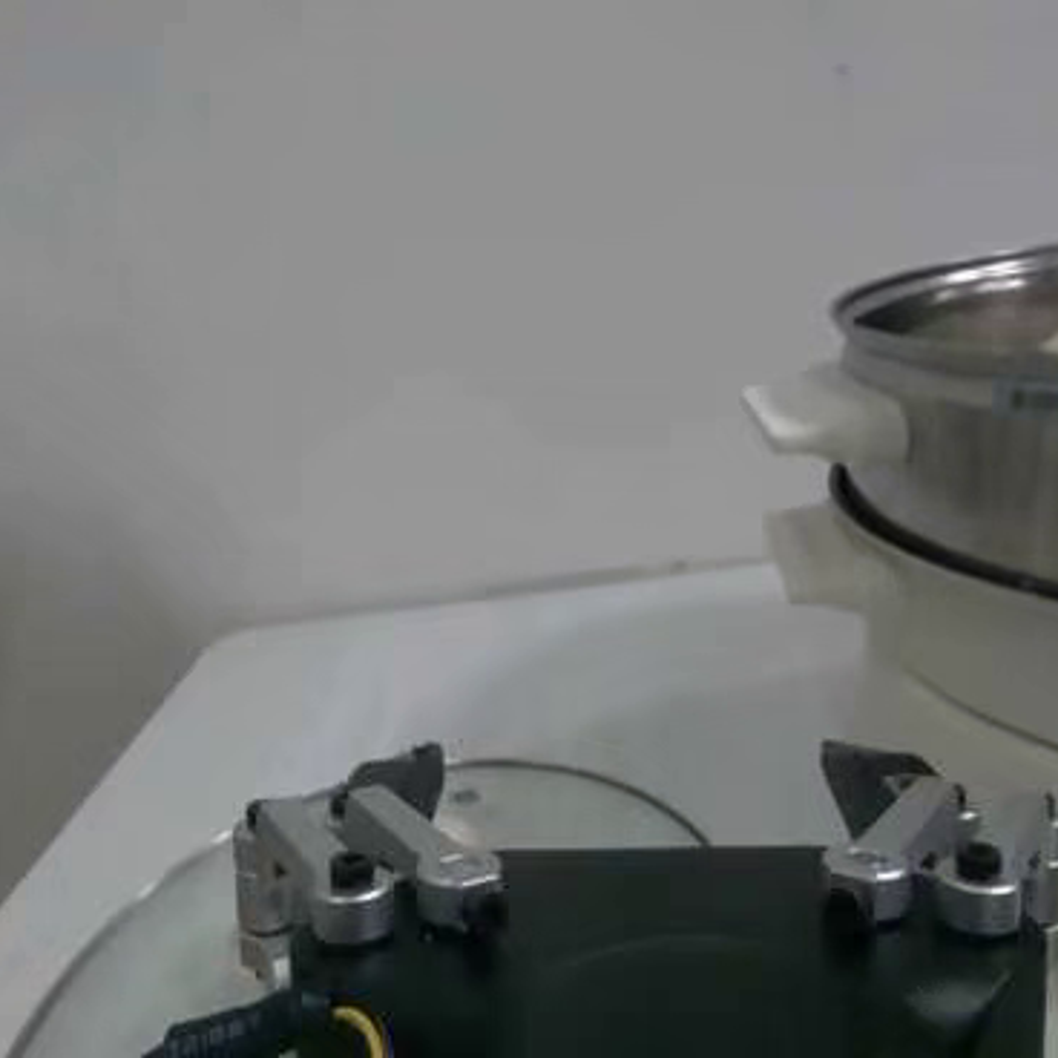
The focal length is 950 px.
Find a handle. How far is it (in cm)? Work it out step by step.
Pixel: (823, 418)
Opposite edges: (751, 414), (904, 414)
Size in pixels = 904 - 751 = 153 px
True size ~ 5.5 cm
Depth = focal length * true size / size in pixels = 950 * 5.5 / 153 = 34.2 cm
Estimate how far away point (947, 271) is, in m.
0.440
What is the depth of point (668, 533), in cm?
69.7
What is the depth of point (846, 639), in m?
0.565
